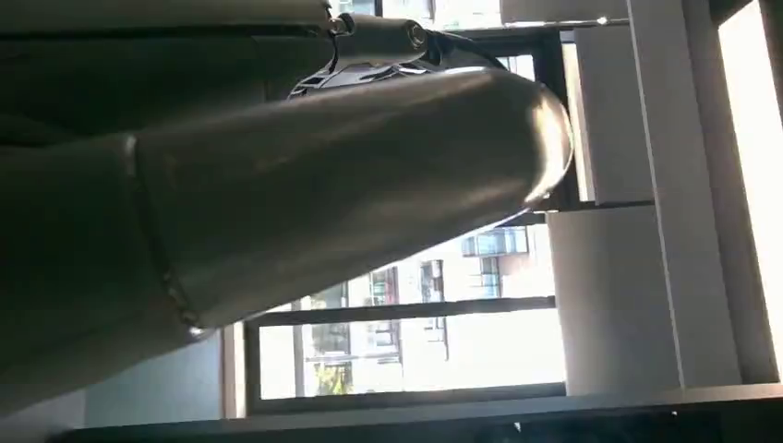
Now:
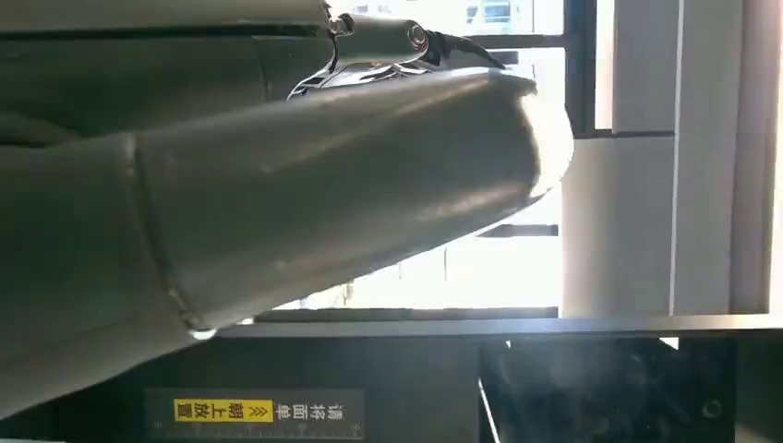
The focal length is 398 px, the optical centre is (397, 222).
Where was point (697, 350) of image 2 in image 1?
[686, 425]
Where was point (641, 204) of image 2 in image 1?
[633, 271]
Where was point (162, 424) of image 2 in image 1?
out of view
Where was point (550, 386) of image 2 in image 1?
out of view
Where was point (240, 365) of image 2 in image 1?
out of view
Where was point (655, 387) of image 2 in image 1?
out of view
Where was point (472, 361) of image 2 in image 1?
out of view
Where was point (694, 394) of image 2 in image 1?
out of view
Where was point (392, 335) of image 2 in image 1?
[392, 423]
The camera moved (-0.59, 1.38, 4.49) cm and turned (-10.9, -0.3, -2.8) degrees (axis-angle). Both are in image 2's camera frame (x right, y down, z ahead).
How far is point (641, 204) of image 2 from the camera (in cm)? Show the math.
In image 1: (633, 271)
Lens distortion: small
Corrected for the turn = (633, 271) rotated by (10.9, 0.3, 2.8) degrees = (633, 207)
Disparity in x = 633 − 641 = -8 px, too small to triangulate
Estimated depth ≈ 172.8 cm
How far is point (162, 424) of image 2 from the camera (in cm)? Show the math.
In image 1: out of view, so can't triangulate
Estimated depth ≈ 36.5 cm
